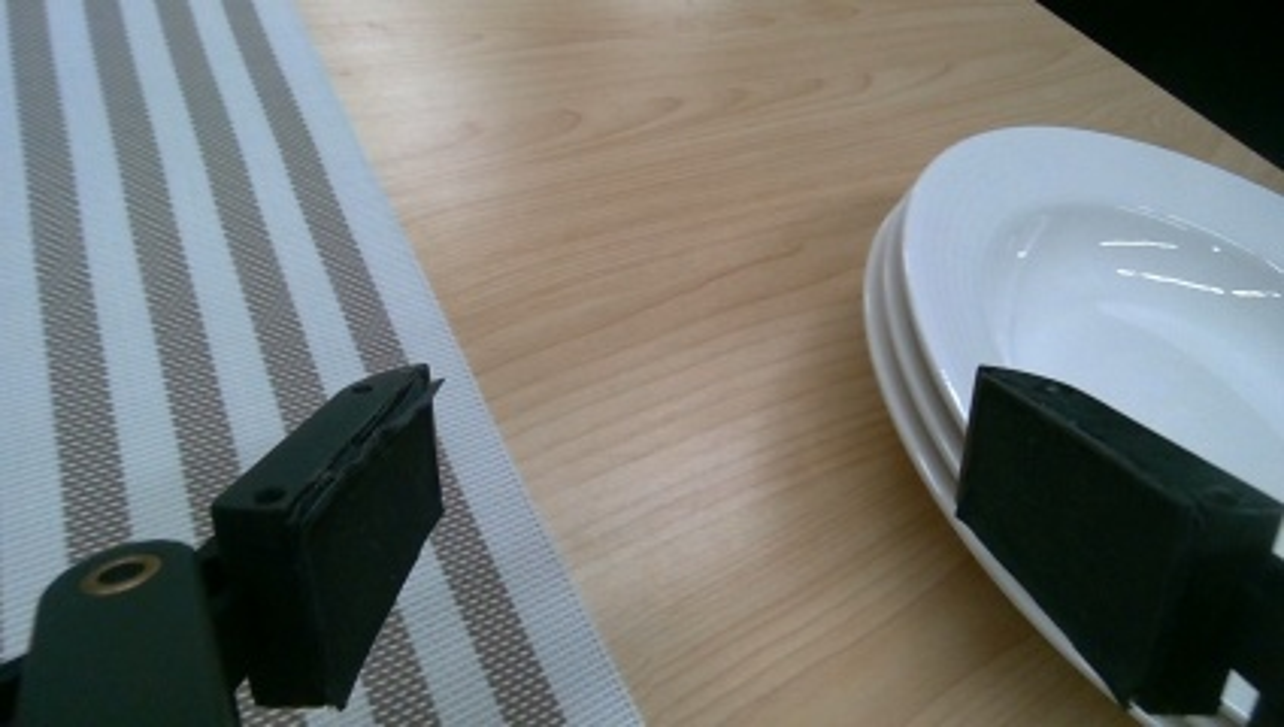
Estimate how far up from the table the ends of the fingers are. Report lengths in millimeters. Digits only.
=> 65
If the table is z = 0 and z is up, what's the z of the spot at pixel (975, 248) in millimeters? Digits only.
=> 47
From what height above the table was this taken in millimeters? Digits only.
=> 157
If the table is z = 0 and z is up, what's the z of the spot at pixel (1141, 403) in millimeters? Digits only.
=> 20
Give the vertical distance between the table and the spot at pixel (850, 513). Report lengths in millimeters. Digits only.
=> 0
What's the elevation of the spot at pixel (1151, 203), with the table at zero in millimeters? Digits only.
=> 48
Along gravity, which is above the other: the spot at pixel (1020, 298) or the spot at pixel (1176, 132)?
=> spot at pixel (1020, 298)
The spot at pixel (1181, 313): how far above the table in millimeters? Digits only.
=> 27
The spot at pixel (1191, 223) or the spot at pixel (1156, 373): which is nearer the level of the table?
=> spot at pixel (1156, 373)
